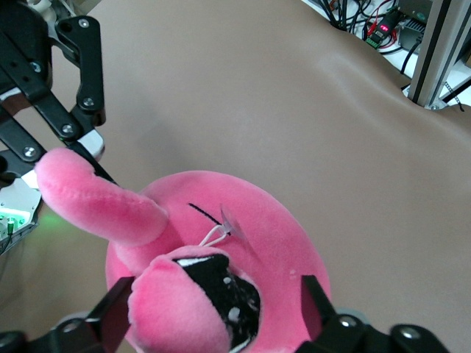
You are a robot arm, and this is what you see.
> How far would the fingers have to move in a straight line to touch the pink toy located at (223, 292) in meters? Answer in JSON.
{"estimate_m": 0.022}
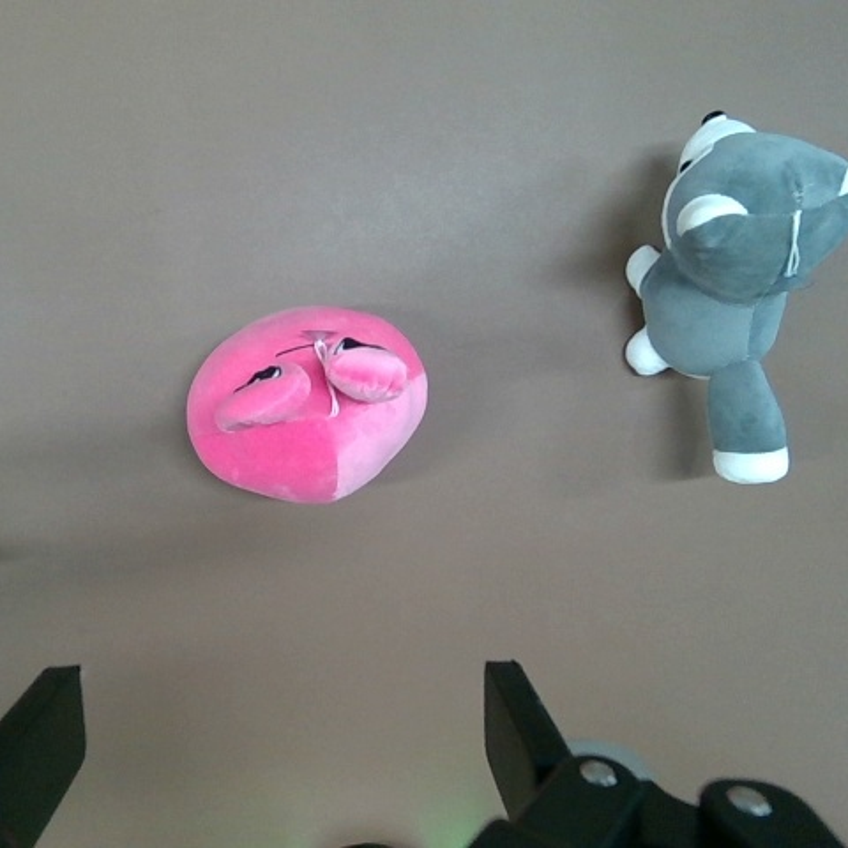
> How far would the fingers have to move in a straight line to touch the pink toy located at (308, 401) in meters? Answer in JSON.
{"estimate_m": 0.296}
